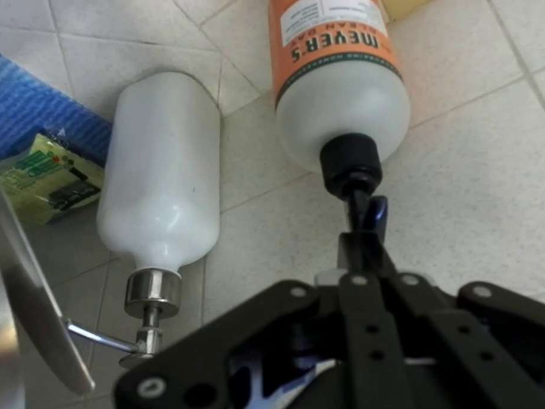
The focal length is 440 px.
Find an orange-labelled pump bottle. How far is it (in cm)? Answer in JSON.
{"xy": [343, 90], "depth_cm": 19.6}
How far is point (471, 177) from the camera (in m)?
0.215
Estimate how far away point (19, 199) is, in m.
0.391
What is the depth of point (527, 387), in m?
0.077
